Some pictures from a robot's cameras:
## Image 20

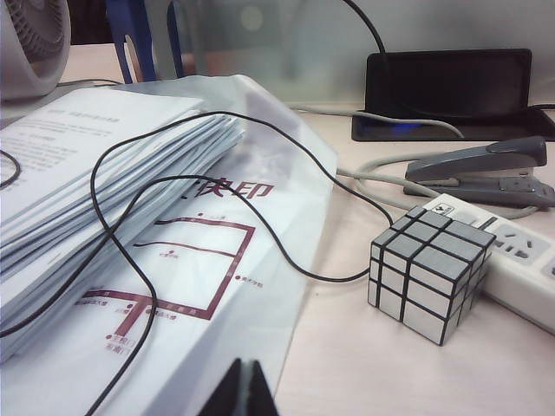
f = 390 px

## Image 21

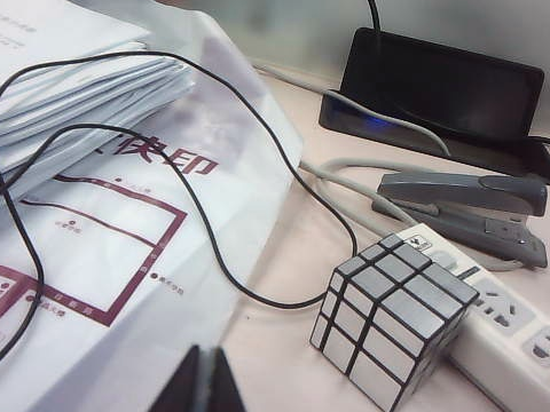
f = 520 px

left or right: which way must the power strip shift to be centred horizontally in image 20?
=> left
